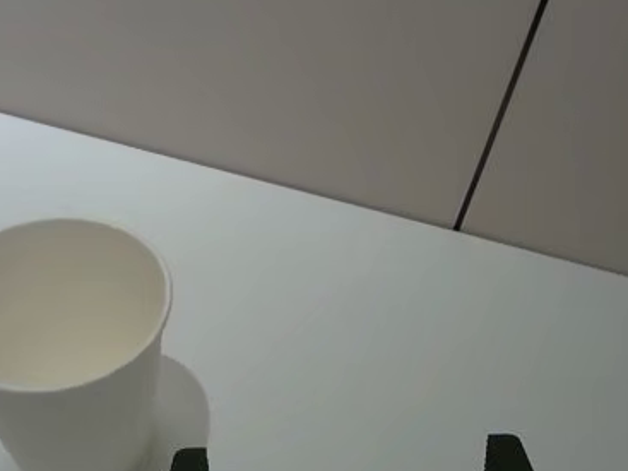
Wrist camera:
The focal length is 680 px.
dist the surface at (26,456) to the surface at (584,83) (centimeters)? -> roughly 40.8 cm
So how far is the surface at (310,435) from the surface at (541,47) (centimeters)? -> roughly 29.5 cm
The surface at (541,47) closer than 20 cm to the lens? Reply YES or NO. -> NO
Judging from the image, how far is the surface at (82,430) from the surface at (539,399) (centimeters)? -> roughly 30.4 cm
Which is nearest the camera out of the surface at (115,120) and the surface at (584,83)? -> the surface at (584,83)
